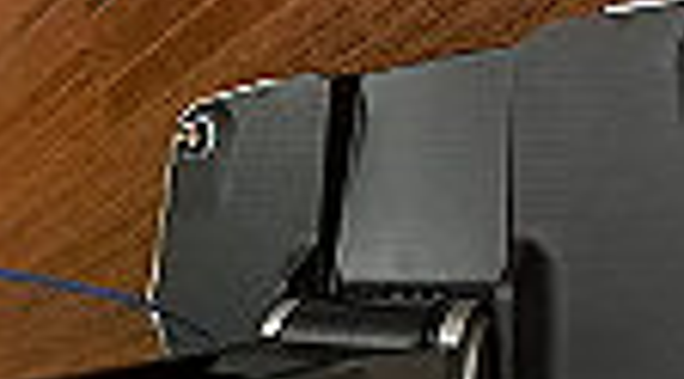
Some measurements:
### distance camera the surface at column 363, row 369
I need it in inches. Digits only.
11

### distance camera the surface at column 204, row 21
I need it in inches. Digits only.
37

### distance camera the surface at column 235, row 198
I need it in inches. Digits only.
24

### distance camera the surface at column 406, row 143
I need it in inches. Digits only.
21

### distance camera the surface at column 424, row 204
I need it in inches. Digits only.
20

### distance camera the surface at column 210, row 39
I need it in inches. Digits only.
36

